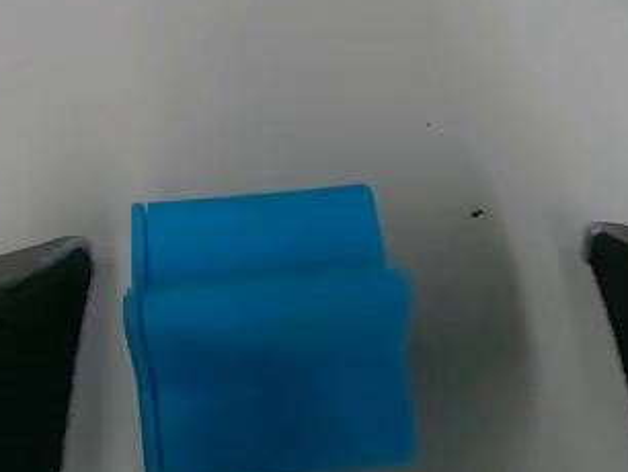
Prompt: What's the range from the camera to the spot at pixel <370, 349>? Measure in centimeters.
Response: 9.5 cm

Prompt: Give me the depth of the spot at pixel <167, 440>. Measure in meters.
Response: 0.091 m

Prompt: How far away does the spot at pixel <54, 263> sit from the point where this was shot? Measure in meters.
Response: 0.087 m

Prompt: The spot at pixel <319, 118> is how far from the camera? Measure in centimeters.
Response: 12.8 cm

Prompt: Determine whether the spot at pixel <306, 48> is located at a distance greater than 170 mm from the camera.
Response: Nope

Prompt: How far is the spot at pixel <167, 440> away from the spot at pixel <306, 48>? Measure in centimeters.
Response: 7.0 cm

